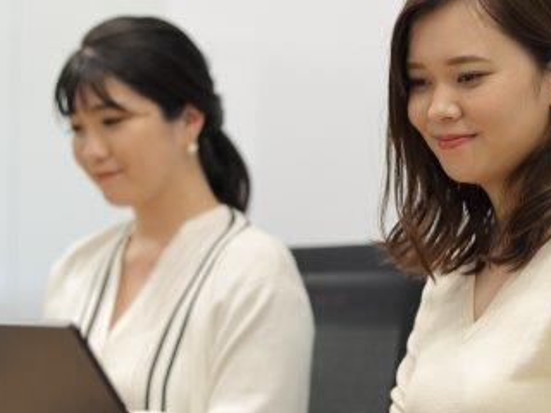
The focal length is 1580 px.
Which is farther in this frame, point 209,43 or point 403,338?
point 209,43

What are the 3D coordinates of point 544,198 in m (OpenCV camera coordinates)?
(0.34, -0.01, 1.97)

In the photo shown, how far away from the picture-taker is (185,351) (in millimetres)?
2817

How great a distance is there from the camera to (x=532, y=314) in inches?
75.3

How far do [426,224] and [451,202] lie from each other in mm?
47

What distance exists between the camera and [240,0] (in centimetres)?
414

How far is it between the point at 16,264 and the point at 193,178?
2446 mm

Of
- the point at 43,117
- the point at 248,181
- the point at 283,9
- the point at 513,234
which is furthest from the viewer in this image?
the point at 43,117

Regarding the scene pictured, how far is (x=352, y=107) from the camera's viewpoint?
3.69 metres

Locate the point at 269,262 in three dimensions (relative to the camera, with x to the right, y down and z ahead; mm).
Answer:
(-11, 99, 2804)

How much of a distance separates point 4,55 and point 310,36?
203cm

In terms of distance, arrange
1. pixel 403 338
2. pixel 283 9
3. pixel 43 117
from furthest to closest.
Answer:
pixel 43 117, pixel 283 9, pixel 403 338

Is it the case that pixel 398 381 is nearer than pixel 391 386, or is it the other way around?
pixel 398 381

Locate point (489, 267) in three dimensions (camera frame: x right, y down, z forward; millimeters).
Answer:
(286, 82, 2108)

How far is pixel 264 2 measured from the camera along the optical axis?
4.05 m

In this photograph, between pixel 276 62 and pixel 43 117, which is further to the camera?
pixel 43 117

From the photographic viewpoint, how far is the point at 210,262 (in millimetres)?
2897

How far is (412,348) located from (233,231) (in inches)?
33.1

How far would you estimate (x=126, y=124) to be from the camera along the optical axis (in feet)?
9.88

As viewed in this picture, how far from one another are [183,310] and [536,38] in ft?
3.52

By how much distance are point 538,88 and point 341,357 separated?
93 cm

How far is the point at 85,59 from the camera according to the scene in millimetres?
3017

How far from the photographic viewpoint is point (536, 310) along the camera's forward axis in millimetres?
1910
